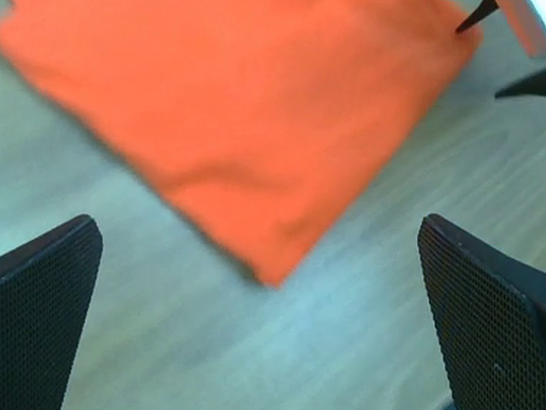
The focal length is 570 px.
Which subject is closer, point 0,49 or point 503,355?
point 503,355

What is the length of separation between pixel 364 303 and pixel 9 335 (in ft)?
0.877

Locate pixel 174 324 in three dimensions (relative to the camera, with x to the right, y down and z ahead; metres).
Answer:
(-0.054, 0.064, 0.313)

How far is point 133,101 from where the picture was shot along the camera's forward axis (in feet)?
1.076

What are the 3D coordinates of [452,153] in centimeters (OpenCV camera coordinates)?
(12.5, -3.6, 38.8)

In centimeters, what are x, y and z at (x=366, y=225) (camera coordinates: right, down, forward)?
(5.9, 1.3, 35.8)

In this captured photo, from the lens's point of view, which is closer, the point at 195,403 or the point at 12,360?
the point at 12,360

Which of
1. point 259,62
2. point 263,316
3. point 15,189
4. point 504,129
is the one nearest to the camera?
point 15,189

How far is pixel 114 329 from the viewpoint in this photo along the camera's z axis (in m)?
0.304

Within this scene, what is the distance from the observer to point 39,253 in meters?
0.118

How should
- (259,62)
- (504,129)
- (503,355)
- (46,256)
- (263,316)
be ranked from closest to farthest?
1. (503,355)
2. (46,256)
3. (263,316)
4. (259,62)
5. (504,129)

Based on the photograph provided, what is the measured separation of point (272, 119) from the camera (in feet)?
1.157

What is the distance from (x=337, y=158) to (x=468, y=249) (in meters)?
0.247

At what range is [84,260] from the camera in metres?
0.142

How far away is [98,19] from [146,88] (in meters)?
0.051

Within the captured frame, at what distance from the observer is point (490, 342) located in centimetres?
10.2

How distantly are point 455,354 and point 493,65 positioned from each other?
0.345 m

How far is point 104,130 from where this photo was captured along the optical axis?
0.318 metres

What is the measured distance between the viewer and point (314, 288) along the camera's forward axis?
341 mm

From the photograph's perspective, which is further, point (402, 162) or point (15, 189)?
point (402, 162)

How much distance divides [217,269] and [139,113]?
10.1 centimetres

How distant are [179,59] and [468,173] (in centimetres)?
21.0

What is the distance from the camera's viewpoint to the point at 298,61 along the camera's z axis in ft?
1.199
